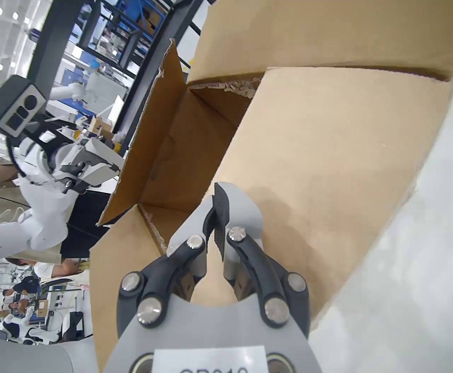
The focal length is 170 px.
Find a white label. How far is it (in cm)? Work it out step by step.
Pixel: (210, 359)
Opposite edges: (153, 359), (266, 359)
Size in the image = 266 - 153 = 113 px
Physical size ≈ 3.3 cm
Depth = focal length · physical size / size in the image = 170 · 3.3 / 113 = 5.0 cm
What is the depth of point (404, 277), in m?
0.169
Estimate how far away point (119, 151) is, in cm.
69.1
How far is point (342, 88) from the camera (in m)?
0.107
